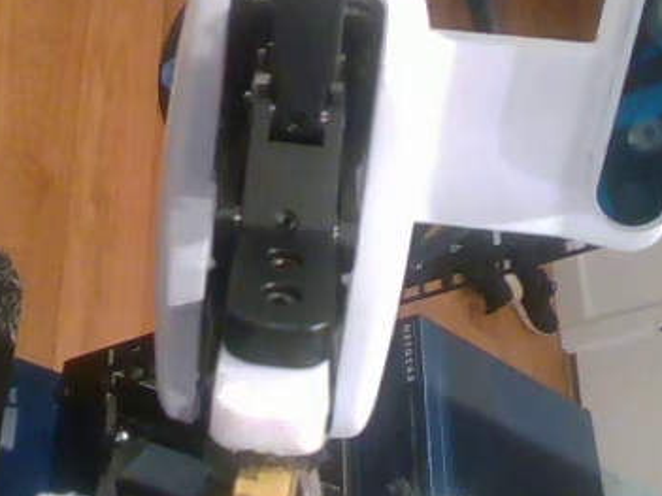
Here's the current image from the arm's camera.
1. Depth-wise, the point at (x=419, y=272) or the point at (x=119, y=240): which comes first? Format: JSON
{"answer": "point at (x=419, y=272)"}
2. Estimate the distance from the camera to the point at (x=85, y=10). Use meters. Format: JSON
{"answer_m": 2.3}
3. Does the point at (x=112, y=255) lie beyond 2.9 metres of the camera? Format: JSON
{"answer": false}
